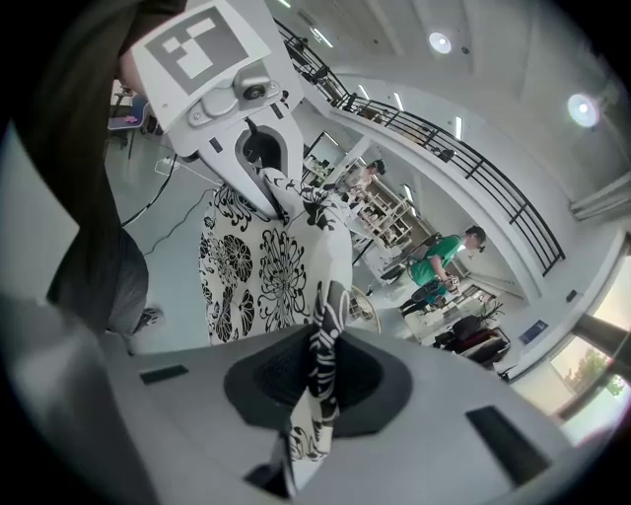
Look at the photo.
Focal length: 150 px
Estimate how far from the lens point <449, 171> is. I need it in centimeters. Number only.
210.2
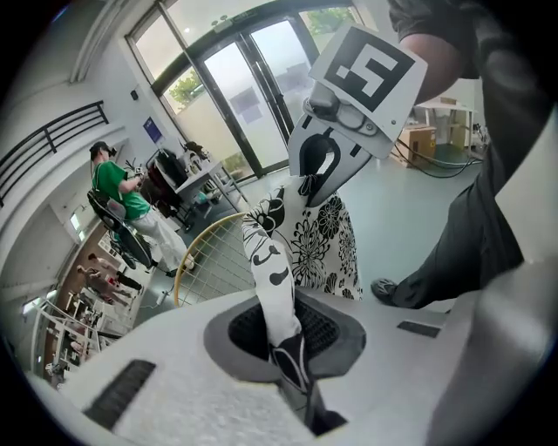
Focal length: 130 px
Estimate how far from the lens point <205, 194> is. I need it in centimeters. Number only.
176.7
